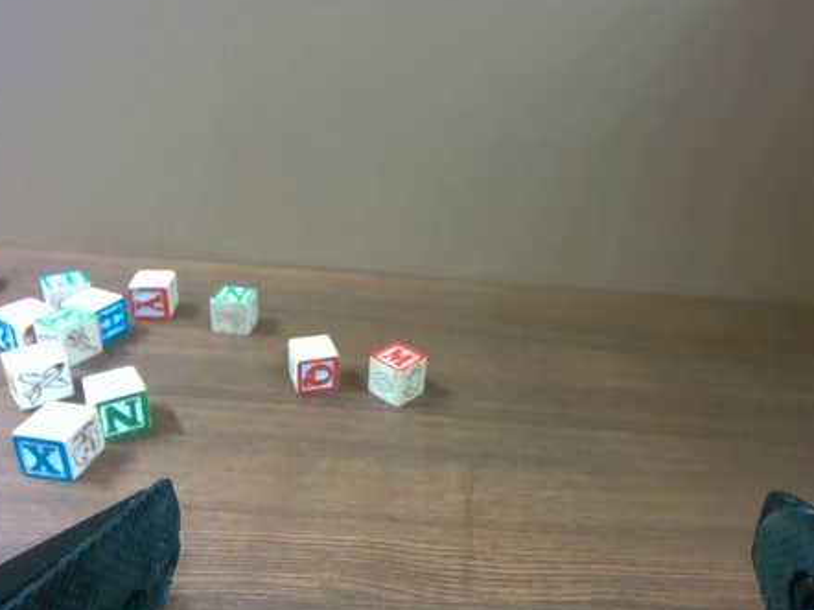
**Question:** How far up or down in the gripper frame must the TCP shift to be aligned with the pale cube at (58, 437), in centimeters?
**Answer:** down 13

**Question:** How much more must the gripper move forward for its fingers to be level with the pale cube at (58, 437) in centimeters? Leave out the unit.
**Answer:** 18

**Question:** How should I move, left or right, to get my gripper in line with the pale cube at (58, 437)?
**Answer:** left

